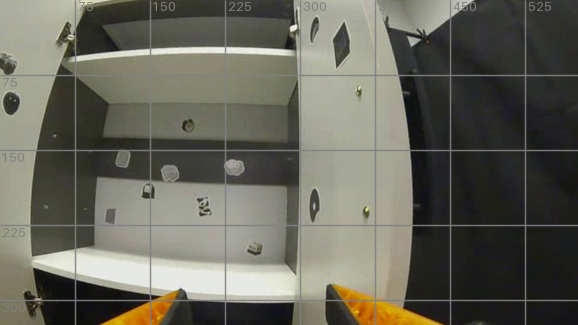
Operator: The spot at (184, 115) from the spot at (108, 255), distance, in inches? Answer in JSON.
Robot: {"estimate_in": 17.4}
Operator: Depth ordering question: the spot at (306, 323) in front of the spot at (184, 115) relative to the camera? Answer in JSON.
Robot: {"estimate": true}
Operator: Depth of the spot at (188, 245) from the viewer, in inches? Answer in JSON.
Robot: {"estimate_in": 24.6}
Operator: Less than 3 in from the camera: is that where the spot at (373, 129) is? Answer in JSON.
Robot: {"estimate": false}
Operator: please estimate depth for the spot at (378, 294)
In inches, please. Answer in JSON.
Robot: {"estimate_in": 5.7}
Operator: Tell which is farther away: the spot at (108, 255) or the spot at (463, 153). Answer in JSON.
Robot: {"estimate": "spot at (463, 153)"}
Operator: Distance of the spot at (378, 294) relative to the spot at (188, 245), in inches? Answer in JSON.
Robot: {"estimate_in": 22.9}
